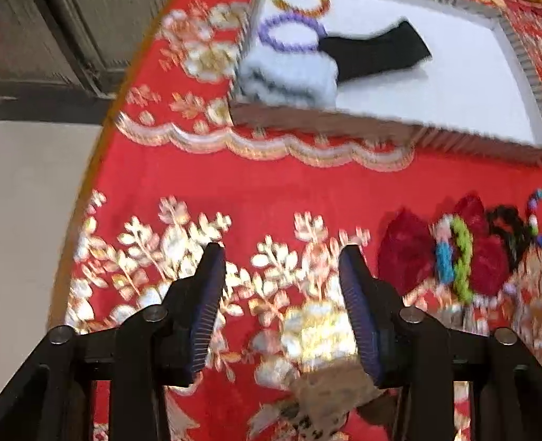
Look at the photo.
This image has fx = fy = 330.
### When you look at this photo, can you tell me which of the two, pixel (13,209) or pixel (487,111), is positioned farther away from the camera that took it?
pixel (13,209)

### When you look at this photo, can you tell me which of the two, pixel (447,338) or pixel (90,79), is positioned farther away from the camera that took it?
pixel (90,79)

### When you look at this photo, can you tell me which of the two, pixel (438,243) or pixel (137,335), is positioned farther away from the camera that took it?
pixel (438,243)

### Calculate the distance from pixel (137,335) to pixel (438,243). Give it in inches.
8.0

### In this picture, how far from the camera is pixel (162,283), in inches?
8.9

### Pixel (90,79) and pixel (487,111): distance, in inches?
55.9

